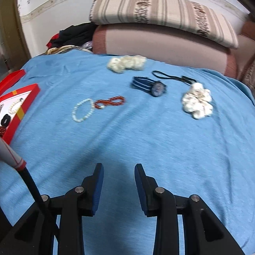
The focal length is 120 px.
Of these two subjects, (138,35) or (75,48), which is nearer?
(138,35)

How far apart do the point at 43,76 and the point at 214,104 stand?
616 millimetres

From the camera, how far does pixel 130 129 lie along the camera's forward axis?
0.706 ft

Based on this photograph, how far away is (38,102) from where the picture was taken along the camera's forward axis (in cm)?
27.6

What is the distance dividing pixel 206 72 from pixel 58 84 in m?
0.61

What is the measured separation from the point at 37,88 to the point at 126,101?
29.9 cm

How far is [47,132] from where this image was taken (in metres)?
0.21

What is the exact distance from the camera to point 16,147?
0.586 ft

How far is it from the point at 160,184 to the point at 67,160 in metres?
0.15

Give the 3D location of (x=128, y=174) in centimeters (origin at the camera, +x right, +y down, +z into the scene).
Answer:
(0.2, 6.7, 16.3)

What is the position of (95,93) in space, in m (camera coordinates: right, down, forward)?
(-0.080, -0.087, 0.287)

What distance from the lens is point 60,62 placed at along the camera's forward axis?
1.492 ft

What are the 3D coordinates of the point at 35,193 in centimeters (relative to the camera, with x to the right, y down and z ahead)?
(-4.8, 3.4, 4.2)

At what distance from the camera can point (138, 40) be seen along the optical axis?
0.46 metres

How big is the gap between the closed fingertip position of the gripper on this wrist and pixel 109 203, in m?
0.06

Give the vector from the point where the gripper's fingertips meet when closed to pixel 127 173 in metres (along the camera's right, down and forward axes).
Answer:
(0.009, 0.021, 0.038)

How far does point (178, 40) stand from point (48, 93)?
22.42 inches

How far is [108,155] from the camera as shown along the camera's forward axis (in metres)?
0.18

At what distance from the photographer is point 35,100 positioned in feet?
0.93

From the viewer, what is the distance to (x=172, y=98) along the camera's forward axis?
0.28 m

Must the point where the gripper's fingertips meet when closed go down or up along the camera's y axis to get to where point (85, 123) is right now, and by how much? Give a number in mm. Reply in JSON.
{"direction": "up", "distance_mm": 53}

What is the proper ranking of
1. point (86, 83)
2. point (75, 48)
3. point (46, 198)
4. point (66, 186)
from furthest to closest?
point (75, 48) → point (86, 83) → point (66, 186) → point (46, 198)

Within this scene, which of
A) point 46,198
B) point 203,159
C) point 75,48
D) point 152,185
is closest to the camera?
point 46,198

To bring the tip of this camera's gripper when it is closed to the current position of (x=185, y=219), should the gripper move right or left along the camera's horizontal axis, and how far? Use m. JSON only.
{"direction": "right", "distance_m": 0.050}

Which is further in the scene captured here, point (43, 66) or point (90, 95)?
point (43, 66)

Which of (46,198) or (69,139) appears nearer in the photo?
(46,198)

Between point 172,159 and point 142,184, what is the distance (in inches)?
4.44
